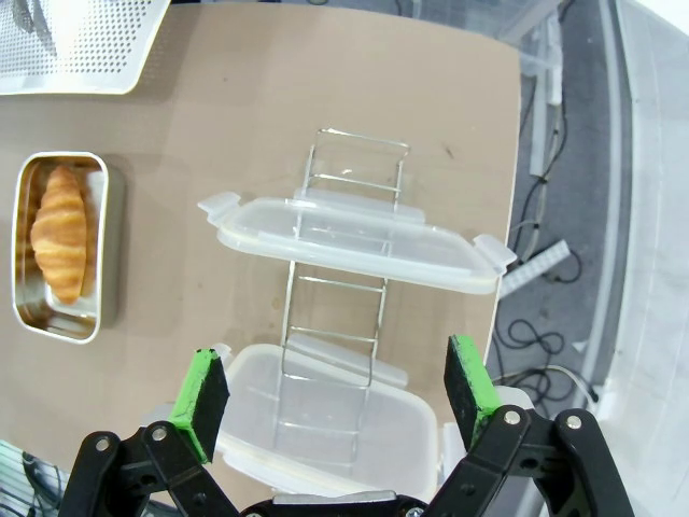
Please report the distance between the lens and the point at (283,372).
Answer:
Close to 15.0 inches.
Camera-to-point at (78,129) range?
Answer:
It's about 13.7 inches away.
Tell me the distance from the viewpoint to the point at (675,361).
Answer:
It's 36.7 inches away.
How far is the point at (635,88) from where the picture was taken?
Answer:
The point at (635,88) sits about 45.8 inches away.
